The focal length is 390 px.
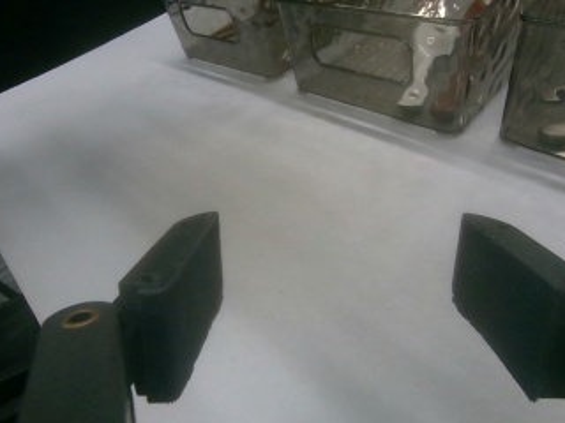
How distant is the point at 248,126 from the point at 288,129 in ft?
0.12

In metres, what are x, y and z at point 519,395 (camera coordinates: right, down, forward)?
(0.092, 0.072, 0.143)

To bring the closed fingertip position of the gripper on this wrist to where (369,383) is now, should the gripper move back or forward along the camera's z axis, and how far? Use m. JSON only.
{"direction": "forward", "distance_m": 0.049}

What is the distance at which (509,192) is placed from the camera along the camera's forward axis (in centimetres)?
20.9

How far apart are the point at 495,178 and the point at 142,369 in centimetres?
21.6

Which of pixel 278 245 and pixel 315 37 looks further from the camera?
pixel 315 37

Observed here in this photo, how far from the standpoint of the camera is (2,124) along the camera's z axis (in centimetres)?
42.2

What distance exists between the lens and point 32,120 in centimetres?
41.3

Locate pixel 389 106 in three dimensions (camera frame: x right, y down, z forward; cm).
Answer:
(7.6, -7.5, 27.0)

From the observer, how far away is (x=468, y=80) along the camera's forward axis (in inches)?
8.81

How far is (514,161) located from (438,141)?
48 mm

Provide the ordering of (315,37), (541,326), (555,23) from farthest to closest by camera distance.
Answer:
(315,37)
(555,23)
(541,326)

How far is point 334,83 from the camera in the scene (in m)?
0.29

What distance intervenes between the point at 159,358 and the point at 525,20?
8.69 inches

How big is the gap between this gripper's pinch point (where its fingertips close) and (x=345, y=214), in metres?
0.12

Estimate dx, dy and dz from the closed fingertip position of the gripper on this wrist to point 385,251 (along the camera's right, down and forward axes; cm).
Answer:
(4.0, 1.5, 9.1)

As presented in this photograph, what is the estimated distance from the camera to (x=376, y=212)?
22.2 cm

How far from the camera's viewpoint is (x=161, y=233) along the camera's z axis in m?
0.25

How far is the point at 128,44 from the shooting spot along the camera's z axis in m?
0.51

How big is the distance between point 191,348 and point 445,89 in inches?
8.55

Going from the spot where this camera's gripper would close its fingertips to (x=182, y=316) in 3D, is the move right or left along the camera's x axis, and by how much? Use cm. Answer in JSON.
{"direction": "left", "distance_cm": 3.4}

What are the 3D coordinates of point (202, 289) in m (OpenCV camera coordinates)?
(-0.017, 0.017, 0.085)

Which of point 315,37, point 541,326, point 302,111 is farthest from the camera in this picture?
point 302,111

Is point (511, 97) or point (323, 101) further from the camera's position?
point (323, 101)

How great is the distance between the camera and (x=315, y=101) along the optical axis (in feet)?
1.04

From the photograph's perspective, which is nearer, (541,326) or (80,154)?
(541,326)

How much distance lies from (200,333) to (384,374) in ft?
0.35
